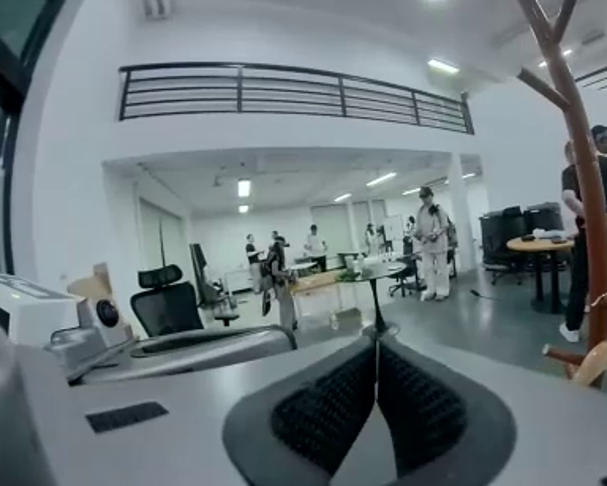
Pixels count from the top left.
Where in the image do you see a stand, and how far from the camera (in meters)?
(590, 190), 0.16m
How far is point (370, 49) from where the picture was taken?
The distance from the camera to point (370, 49) is 3.83m.
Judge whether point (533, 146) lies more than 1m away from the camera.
yes
